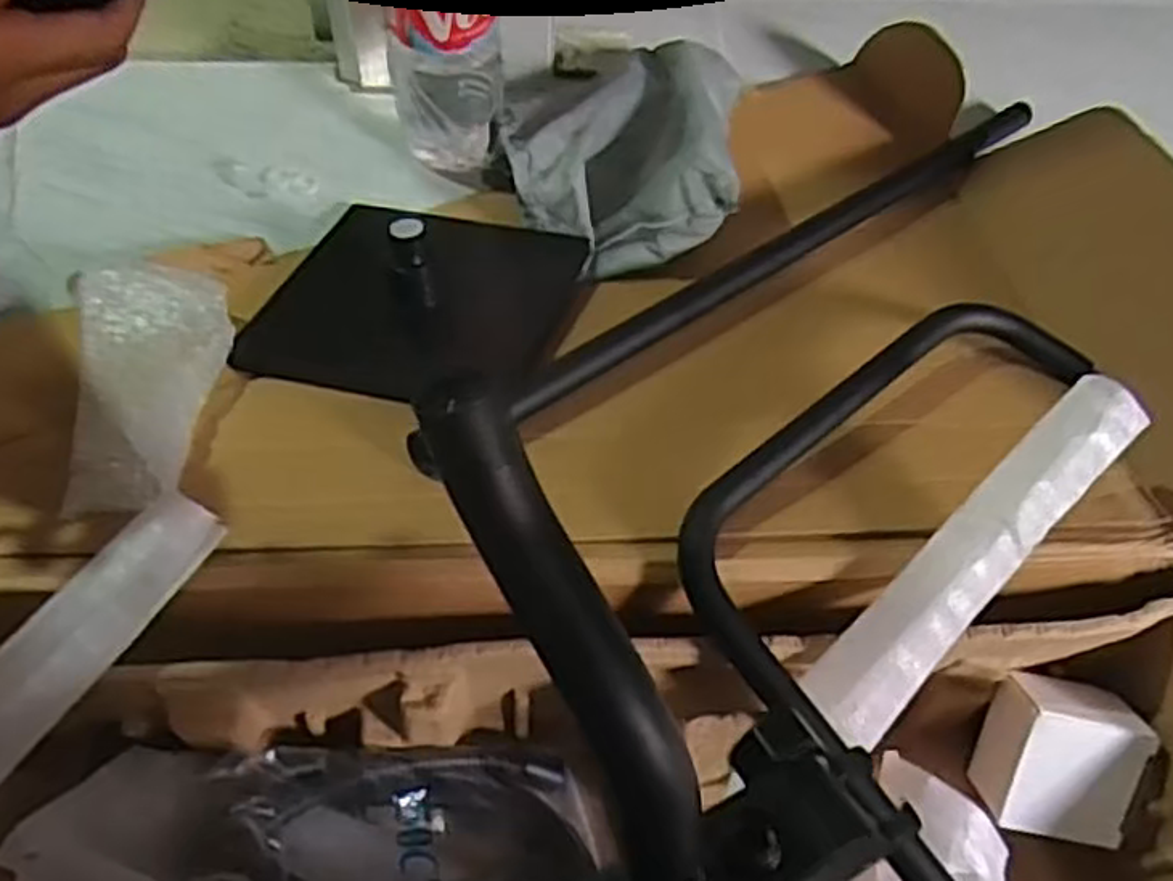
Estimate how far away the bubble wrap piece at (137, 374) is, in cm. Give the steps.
Edge pixels: (150, 263), (139, 511)
Real size ≈ 15.7 cm
Size in pixels = √((150 - 139)² + (511 - 263)²) = 248 px
Focal length ≈ 1020 px
Distance = focal length × real size / size in pixels = 1020 × 15.7 / 248 = 64.6 cm
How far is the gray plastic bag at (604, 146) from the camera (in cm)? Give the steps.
Edge pixels: (502, 152), (731, 152)
Real size ≈ 17.9 cm
Size in pixels = 731 - 502 = 229 px
Distance = focal length × real size / size in pixels = 1020 × 17.9 / 229 = 79.7 cm
